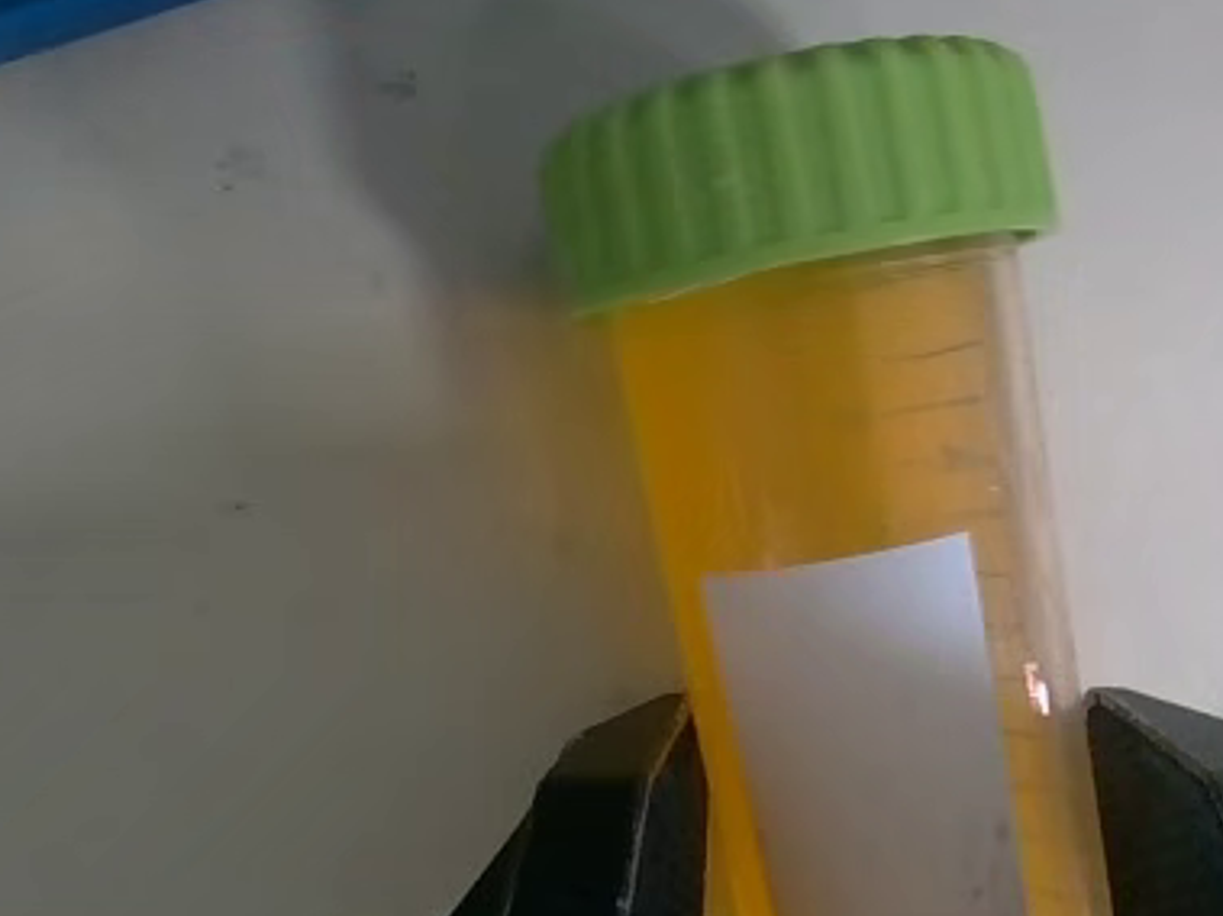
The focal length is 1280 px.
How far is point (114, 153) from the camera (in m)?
0.09
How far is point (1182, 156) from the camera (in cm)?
11.7
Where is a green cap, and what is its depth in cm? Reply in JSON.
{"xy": [895, 140], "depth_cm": 8.2}
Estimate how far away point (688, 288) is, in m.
0.08
